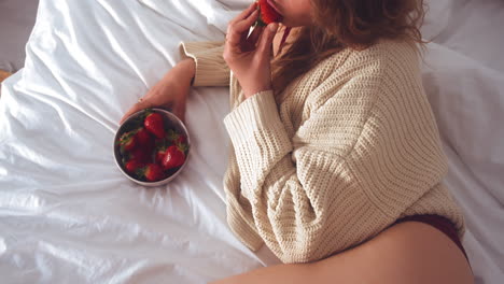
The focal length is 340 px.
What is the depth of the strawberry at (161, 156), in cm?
84.6
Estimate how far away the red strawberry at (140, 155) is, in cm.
84.4
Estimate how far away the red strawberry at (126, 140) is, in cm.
82.7
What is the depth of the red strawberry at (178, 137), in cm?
86.7
